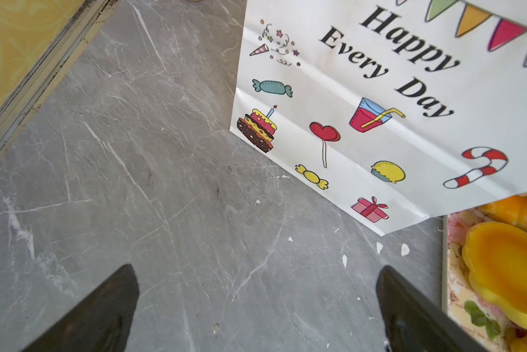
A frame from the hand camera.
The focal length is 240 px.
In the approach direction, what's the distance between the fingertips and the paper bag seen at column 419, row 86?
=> 7.7 centimeters.
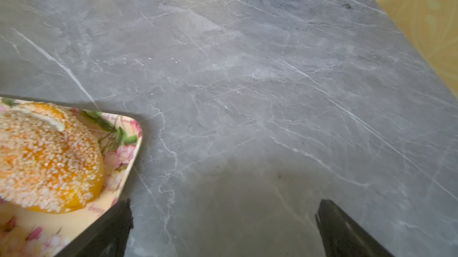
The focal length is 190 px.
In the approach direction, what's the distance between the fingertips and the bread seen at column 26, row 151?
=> 4.0 centimeters.
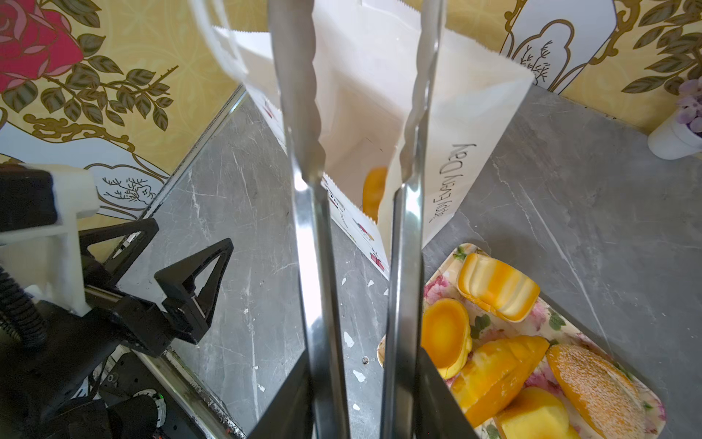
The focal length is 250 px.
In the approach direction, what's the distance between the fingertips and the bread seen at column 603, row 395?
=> 10.2 centimeters.
